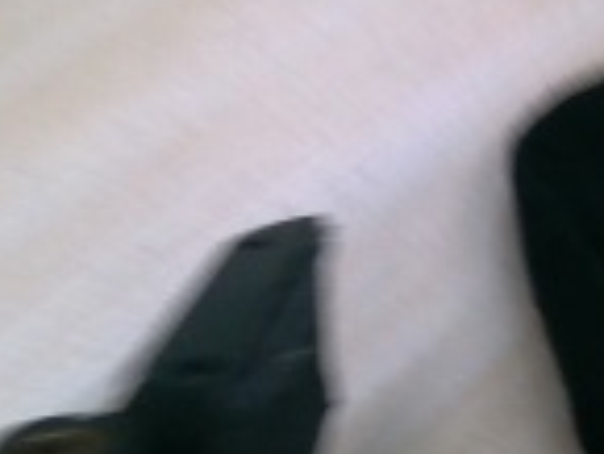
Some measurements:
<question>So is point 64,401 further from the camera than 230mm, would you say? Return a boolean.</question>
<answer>false</answer>
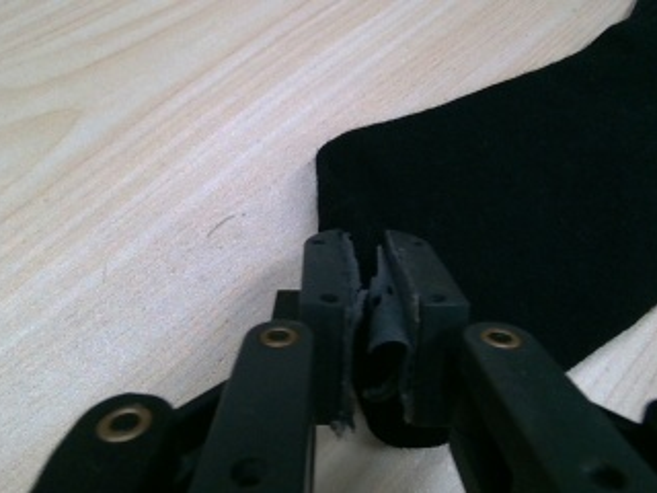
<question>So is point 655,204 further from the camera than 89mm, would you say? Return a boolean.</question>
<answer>true</answer>
